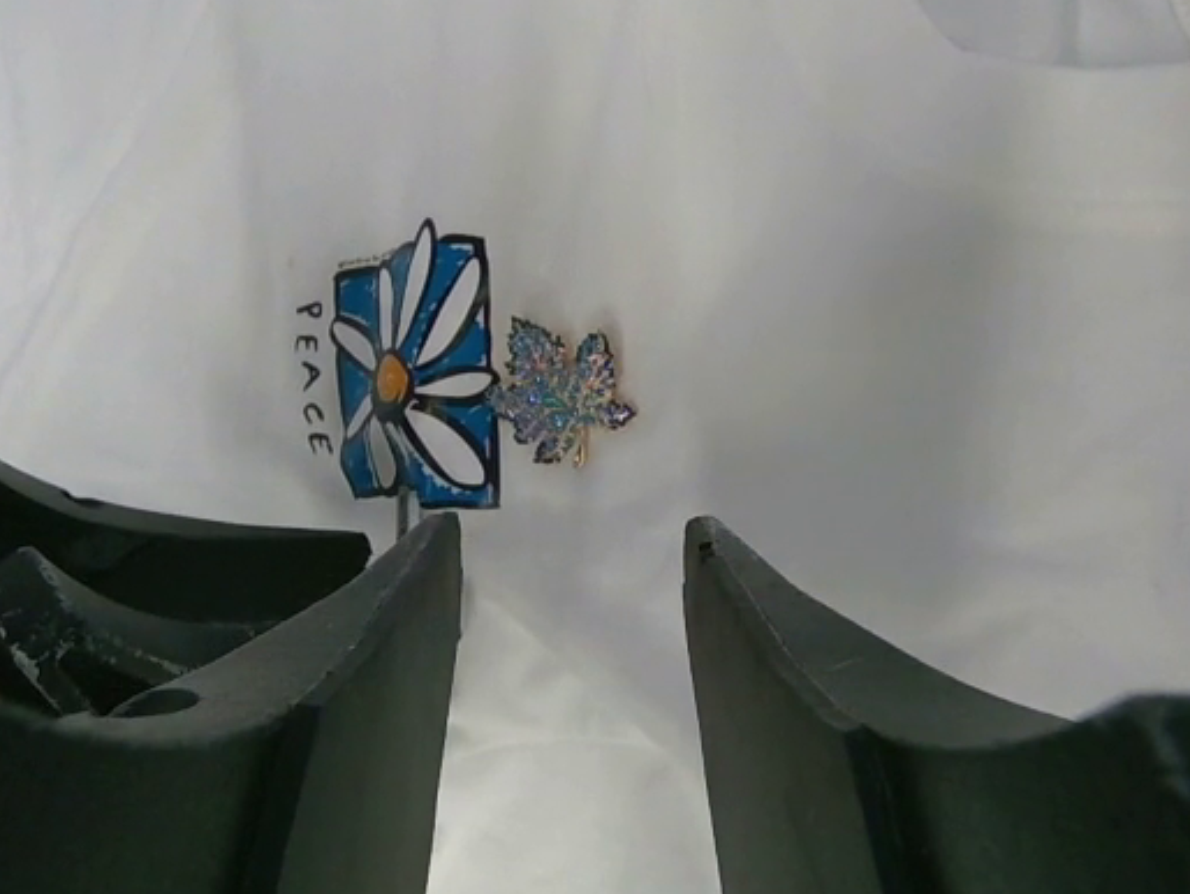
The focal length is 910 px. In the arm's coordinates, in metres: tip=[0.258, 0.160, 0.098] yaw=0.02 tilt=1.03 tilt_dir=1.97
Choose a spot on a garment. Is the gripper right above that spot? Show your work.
Garment: at (950, 304)
Where the gripper would land: (736, 512)
Offset right in the image ~ 0.048 m
Offset up in the image ~ 0.043 m
Image right, in the arm's axes = (cos(yaw), sin(yaw)) = (cos(0.02), sin(0.02)) = (1.000, 0.020)
Image up, in the arm's axes = (-sin(yaw), cos(yaw)) = (-0.020, 1.000)
Move = offset right * image right + offset up * image up = 0.048 * (1.000, 0.020) + 0.043 * (-0.020, 1.000) = (0.047, 0.044) m
New position = tip + move = (0.258, 0.160) + (0.047, 0.044) = (0.305, 0.204) m
Distance to move = sqrt(0.047**2 + 0.044**2) = 0.064 m
Lined up (within 0.02 m)? 0.064 >= 0.02, so no
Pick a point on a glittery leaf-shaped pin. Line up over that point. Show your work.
Glittery leaf-shaped pin: at (559, 397)
Where the gripper would land: (736, 512)
Offset right in the image ~ -0.047 m
Offset up in the image ~ 0.029 m
Image right, in the arm's axes = (cos(yaw), sin(yaw)) = (cos(0.02), sin(0.02)) = (1.000, 0.020)
Image up, in the arm's axes = (-sin(yaw), cos(yaw)) = (-0.020, 1.000)
Move = offset right * image right + offset up * image up = -0.047 * (1.000, 0.020) + 0.029 * (-0.020, 1.000) = (-0.048, 0.028) m
New position = tip + move = (0.258, 0.160) + (-0.048, 0.028) = (0.210, 0.188) m
Distance to move = sqrt((-0.048)**2 + 0.028**2) = 0.056 m
Lined up to begin with (within 0.02 m)? 0.056 >= 0.02, so no
